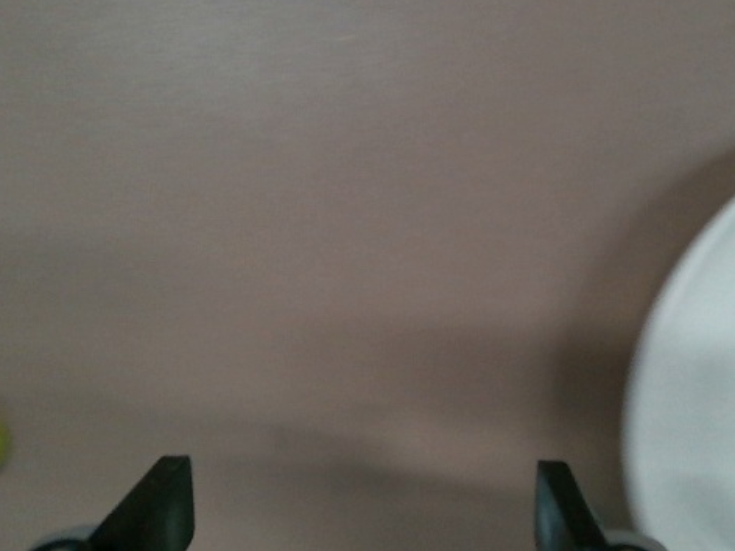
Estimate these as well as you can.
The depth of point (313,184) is 211 millimeters.
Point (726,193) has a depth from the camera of 194 millimeters.
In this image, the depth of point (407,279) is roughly 211 millimeters.
